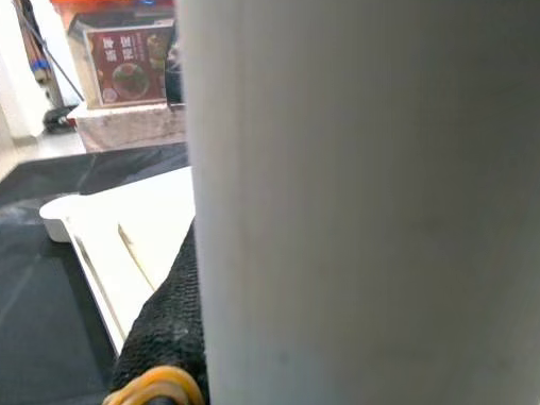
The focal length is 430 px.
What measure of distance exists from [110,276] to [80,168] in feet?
1.354

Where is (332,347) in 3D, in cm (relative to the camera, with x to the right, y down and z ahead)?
(0.8, 1.9, 5.6)

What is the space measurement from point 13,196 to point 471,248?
73.2 cm

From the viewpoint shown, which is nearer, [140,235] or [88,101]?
[140,235]

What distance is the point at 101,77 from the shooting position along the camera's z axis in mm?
1082

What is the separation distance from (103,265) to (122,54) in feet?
2.662

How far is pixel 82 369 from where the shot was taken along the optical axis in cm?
35.0

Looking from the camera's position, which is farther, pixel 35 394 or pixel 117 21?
pixel 117 21

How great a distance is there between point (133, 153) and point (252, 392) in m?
0.775

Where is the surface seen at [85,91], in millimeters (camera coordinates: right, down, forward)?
(-475, -286, 1098)

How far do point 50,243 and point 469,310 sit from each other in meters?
0.555

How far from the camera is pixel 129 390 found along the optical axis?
6.3 cm

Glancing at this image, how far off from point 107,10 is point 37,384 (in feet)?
3.052

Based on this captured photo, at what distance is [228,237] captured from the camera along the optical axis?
5.6cm

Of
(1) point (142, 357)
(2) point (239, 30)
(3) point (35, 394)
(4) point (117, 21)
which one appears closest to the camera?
(2) point (239, 30)

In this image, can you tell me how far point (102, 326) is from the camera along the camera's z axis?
390mm

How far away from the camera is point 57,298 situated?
1.415 ft

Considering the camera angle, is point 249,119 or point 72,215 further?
point 72,215

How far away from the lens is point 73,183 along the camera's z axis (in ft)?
2.246

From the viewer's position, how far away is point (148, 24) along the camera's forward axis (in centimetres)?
103.9

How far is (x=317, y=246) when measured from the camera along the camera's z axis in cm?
5.2

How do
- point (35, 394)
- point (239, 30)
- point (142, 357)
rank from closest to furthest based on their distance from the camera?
point (239, 30) < point (142, 357) < point (35, 394)

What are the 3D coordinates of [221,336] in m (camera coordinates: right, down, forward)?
(-0.007, 0.019, 0.063)
